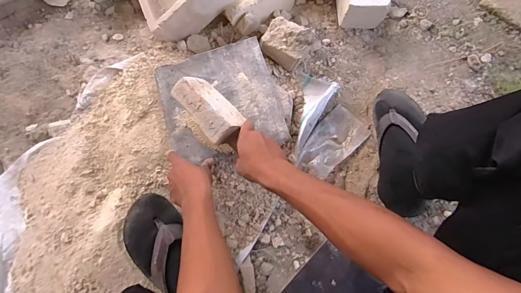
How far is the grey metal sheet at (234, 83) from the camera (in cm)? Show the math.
Edge pixels: (164, 119), (277, 87)
Actual size ≈ 25.6 cm
Size in pixels = √((277 - 164)² + (119 - 87)²) = 117 px
Focal length ≈ 330 px
Distance = focal length · actual size / size in pixels = 330 · 25.6 / 117 = 72.2 cm
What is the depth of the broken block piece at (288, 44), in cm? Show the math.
Edge pixels: (268, 25), (308, 54)
Actual size ≈ 11.4 cm
Size in pixels = √((308 - 268)² + (54 - 25)²) = 49 px
Distance = focal length · actual size / size in pixels = 330 · 11.4 / 49 = 76.8 cm
